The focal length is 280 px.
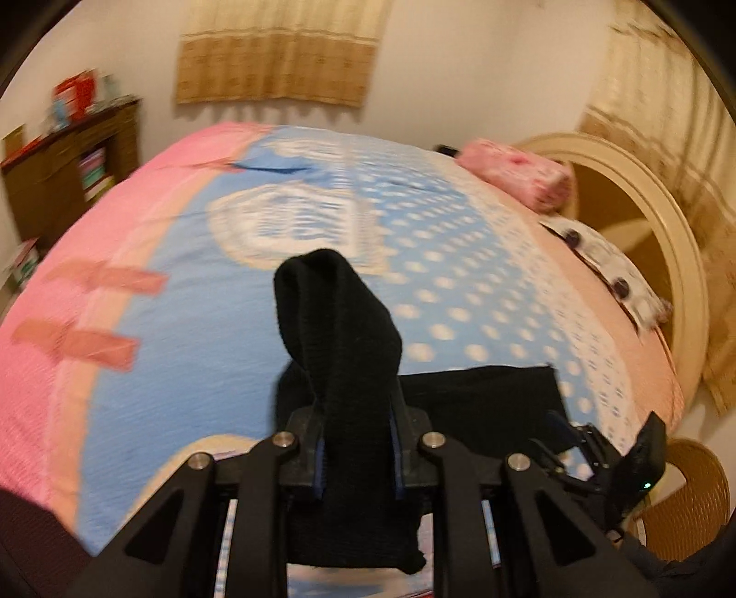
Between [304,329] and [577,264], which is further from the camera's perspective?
[577,264]

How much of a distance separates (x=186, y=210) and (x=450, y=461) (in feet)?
1.845

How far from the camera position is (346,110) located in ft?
5.777

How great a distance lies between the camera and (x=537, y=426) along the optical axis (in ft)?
0.958

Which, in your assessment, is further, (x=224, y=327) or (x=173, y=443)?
(x=224, y=327)

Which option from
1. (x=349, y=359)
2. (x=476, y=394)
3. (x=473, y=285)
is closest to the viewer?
(x=349, y=359)

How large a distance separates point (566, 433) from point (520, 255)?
1.772ft

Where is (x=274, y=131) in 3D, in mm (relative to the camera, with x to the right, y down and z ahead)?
(-376, -805, 1012)

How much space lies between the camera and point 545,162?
1000mm

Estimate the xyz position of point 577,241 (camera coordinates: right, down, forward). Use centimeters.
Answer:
(80.9, -26.7, 78.6)

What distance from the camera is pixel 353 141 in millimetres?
1106

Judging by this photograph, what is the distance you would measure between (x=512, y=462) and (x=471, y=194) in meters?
1.012

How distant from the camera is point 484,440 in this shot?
10.56 inches

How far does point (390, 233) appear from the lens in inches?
21.61

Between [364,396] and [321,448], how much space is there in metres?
0.031

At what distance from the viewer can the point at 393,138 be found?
6.487 feet

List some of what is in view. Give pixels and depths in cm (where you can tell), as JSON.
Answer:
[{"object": "cream headboard", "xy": [667, 239]}, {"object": "bed cover", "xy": [460, 276], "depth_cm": 49.5}, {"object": "wicker basket", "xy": [690, 497]}, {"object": "pink pillow", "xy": [520, 177], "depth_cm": 102.3}, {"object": "wooden cabinet", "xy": [69, 175]}]

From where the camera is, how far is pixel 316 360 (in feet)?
0.389
